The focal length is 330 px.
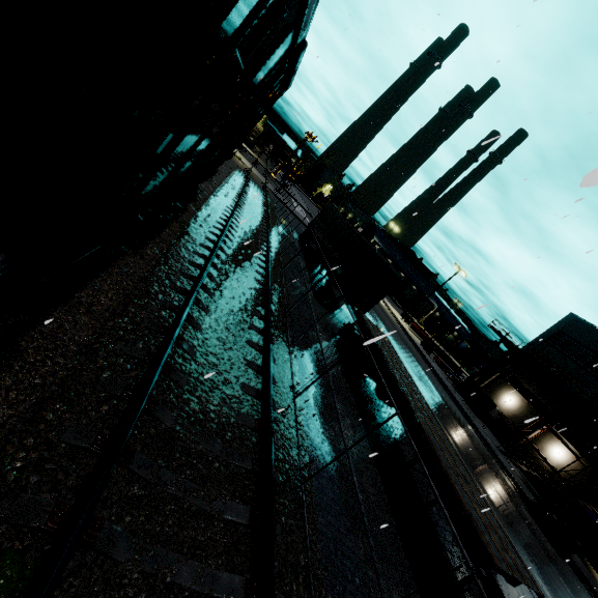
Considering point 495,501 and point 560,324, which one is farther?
point 560,324

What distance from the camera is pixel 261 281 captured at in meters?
11.3

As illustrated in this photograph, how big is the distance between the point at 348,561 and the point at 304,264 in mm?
18052

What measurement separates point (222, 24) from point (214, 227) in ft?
31.5

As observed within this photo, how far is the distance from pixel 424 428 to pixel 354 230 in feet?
43.9

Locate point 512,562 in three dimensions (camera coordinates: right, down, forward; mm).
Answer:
(4343, 5365, 6654)

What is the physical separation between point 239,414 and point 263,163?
2360 inches

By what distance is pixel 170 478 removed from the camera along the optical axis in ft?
12.5

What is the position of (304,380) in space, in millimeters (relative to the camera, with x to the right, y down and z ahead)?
(129, 2122, 8558)

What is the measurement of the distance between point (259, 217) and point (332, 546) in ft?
55.5

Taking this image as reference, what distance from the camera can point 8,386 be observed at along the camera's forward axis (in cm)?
330

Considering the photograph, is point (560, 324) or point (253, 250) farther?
point (560, 324)

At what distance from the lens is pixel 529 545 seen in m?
14.0

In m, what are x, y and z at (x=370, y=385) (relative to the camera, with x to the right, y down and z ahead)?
(3.01, 3.64, 13.94)

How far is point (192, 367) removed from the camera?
17.8ft

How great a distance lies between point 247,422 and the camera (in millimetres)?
5442

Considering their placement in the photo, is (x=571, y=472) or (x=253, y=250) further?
(x=571, y=472)

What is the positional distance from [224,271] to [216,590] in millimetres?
7266

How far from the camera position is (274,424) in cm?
601

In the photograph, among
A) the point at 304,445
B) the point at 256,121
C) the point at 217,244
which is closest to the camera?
the point at 304,445

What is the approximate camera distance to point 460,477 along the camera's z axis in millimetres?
8184

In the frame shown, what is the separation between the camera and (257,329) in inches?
325

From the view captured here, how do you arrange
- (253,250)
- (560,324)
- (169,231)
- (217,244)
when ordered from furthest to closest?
(560,324) > (253,250) > (217,244) > (169,231)
